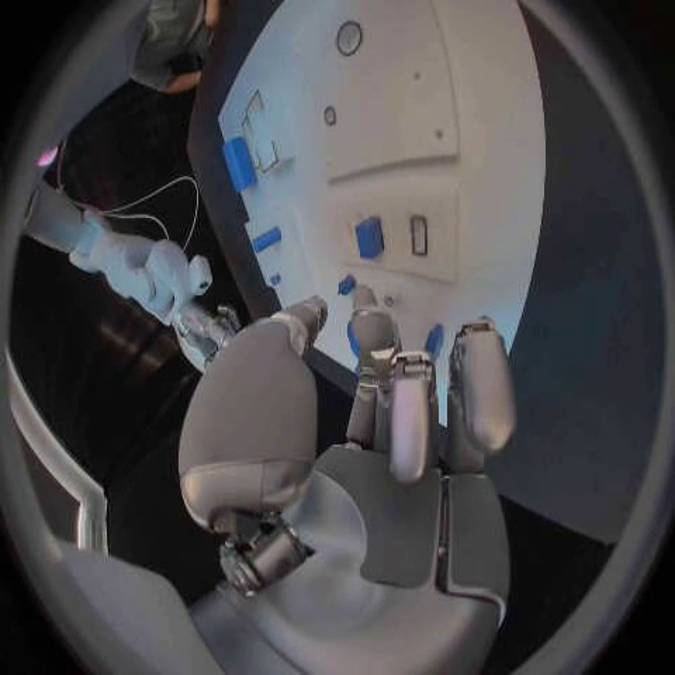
The spot at pixel (301, 194) — depth? [meters] No need to be exact. Answer in a sentence. From the look of it, the spot at pixel (301, 194) is 0.18 m from the camera.
How far does the camera sit from the spot at pixel (387, 231)? [meters] No need to be exact. Answer in a sentence. In camera coordinates, the spot at pixel (387, 231) has a depth of 0.13 m.
How far does the camera sit from the spot at pixel (419, 283)? [meters] No need to be exact. Answer in a sentence. Along the camera's viewing axis, the spot at pixel (419, 283) is 0.15 m out.
how far away is the spot at pixel (236, 180) from the camera in this shot
[meters] No need to be exact. Answer in a sentence. The spot at pixel (236, 180) lies at roughly 0.20 m from the camera.
Estimate how far from the lens the spot at pixel (345, 234) is. [meters] No need to be exact. Answer in a sentence. Along the camera's viewing axis, the spot at pixel (345, 234) is 0.17 m out.
How far does the spot at pixel (345, 234) sit from the spot at pixel (423, 245)? [meters] No need to be exact. Answer in a sentence. A string stretched from the spot at pixel (423, 245) to the spot at pixel (345, 234) would measure 0.08 m.
Is the spot at pixel (423, 245) or the spot at pixel (412, 141) the nearer one? Answer in a sentence. Of the two, the spot at pixel (423, 245) and the spot at pixel (412, 141), the one nearest the camera is the spot at pixel (412, 141).
